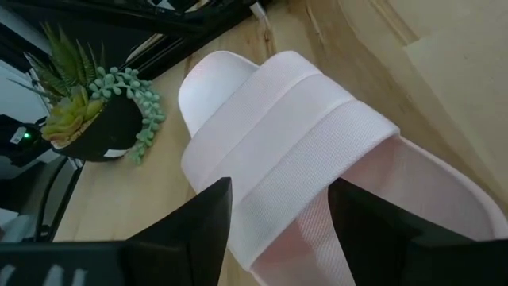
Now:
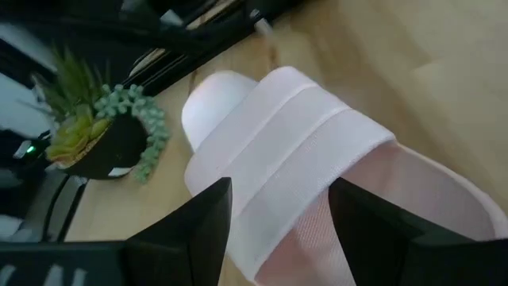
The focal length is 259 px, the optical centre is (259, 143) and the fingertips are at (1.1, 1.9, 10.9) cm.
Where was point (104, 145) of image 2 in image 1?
[99, 126]
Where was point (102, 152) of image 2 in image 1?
[97, 133]
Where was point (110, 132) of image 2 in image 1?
[105, 113]
